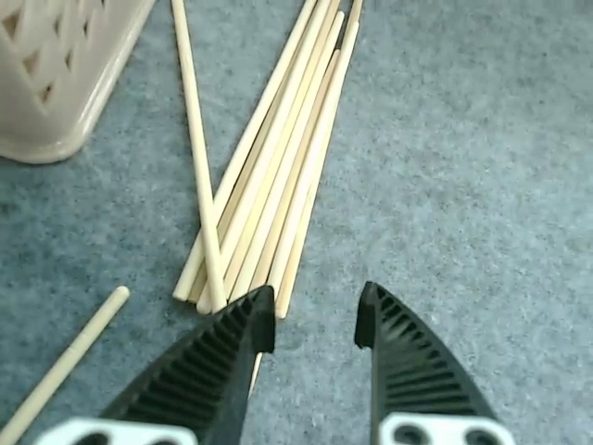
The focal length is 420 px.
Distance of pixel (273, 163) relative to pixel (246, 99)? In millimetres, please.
35 millimetres
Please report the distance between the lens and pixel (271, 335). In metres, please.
0.121 metres
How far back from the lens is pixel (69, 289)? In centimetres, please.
14.7 centimetres
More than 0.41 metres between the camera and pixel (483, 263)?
No
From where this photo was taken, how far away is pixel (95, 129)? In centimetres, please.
17.0 centimetres
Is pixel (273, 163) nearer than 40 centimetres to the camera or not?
Yes
